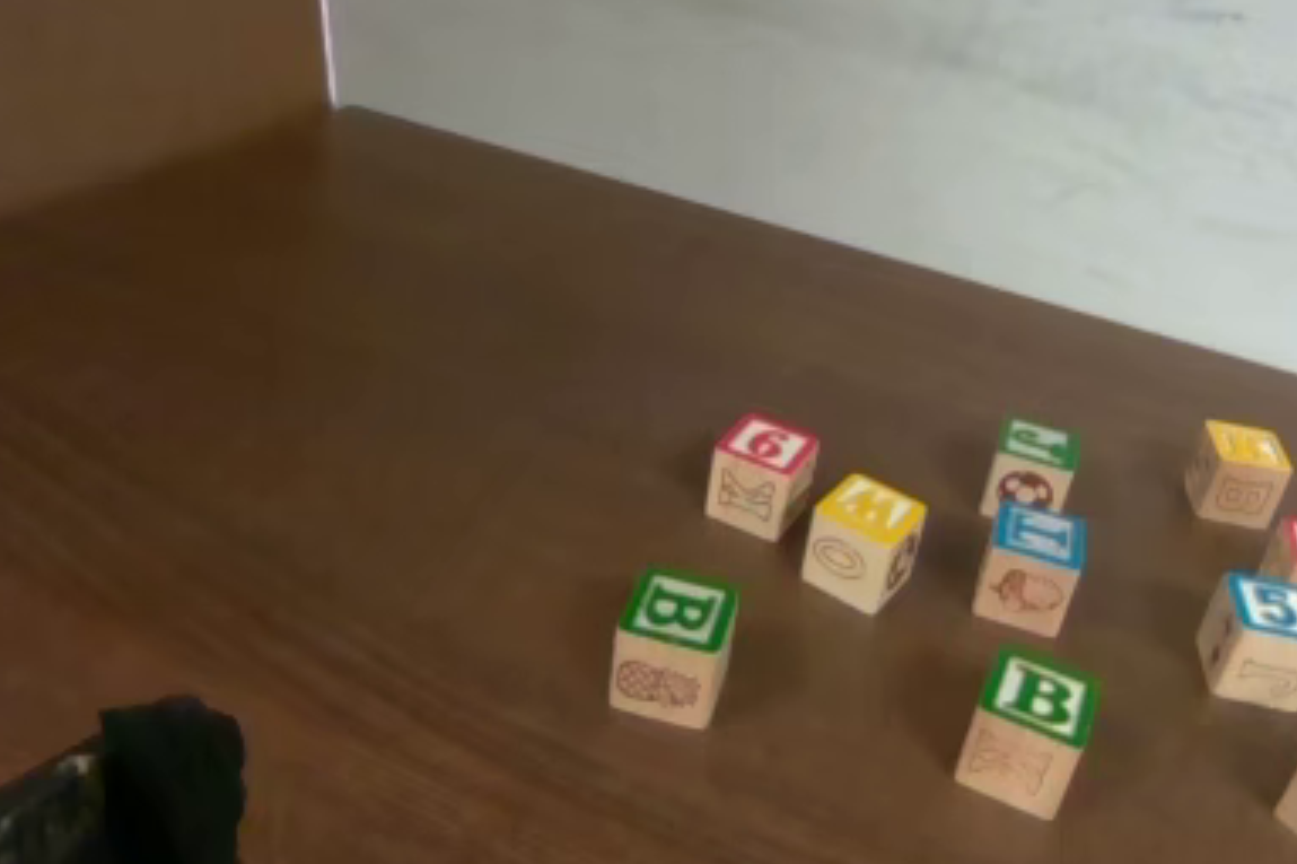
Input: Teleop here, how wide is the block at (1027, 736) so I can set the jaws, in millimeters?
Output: Approximately 29 mm.
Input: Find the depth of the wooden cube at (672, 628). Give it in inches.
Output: 12.2 in or so.
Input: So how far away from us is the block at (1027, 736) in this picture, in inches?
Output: Somewhere near 11.8 in.
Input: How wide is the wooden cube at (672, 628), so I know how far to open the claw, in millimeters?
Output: About 31 mm, judging by the image.
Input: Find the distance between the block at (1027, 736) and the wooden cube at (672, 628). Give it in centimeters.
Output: I get 10.2 cm.
